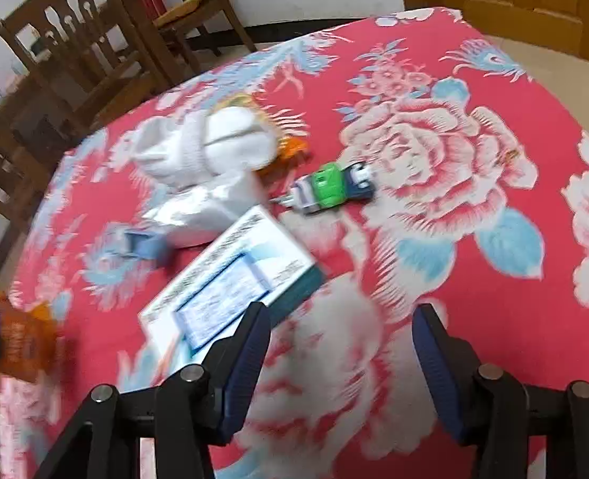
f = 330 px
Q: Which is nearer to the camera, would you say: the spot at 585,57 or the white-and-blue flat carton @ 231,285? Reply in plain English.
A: Between the spot at 585,57 and the white-and-blue flat carton @ 231,285, the one more in the foreground is the white-and-blue flat carton @ 231,285.
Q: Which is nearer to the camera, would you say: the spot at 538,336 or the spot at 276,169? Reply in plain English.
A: Between the spot at 538,336 and the spot at 276,169, the one more in the foreground is the spot at 538,336.
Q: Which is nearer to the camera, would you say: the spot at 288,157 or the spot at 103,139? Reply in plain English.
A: Between the spot at 288,157 and the spot at 103,139, the one more in the foreground is the spot at 288,157.
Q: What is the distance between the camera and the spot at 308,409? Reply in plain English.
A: In this image, the depth of the spot at 308,409 is roughly 124 mm.
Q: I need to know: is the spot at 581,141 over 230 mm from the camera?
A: Nope
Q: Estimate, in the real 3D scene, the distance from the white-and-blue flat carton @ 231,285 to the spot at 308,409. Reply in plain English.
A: distance from the white-and-blue flat carton @ 231,285 to the spot at 308,409 is roughly 64 mm
